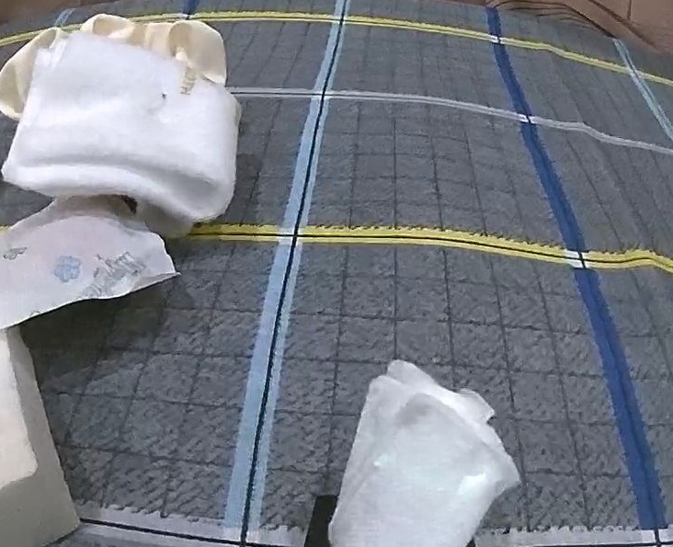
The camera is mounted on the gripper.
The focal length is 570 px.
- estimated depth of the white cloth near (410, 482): 88 millimeters
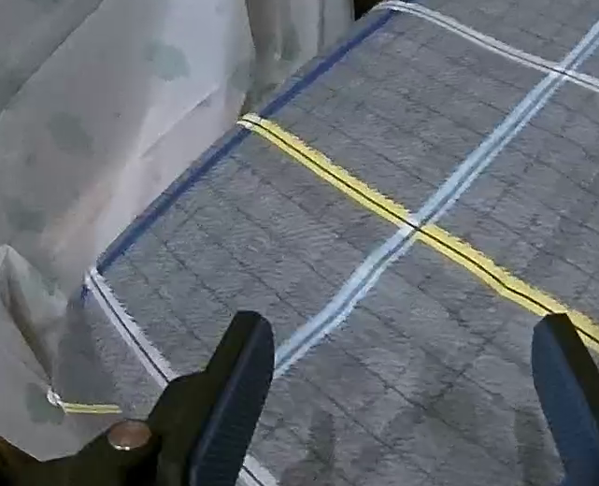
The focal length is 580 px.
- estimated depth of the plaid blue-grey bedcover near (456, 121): 241 millimeters
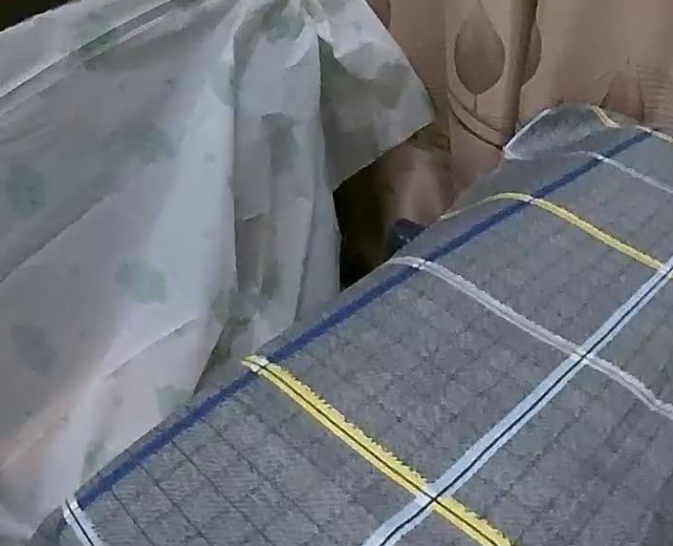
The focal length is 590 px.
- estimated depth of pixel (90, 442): 623 millimeters
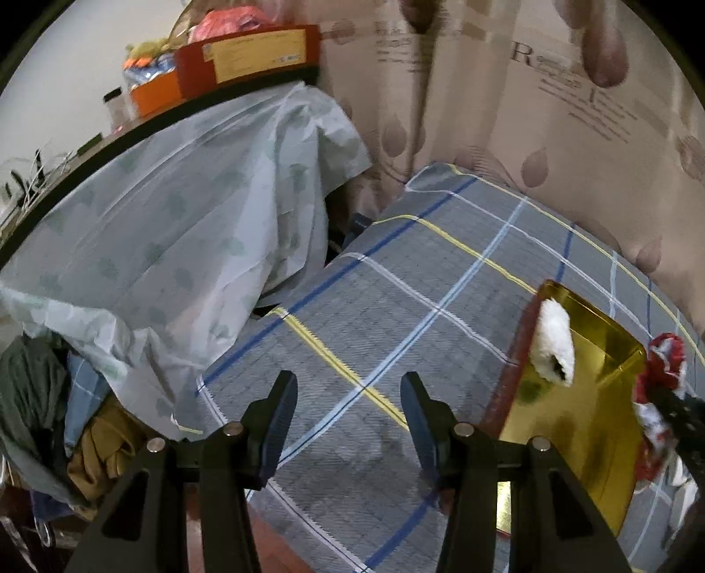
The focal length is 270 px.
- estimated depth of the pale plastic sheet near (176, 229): 482 millimeters
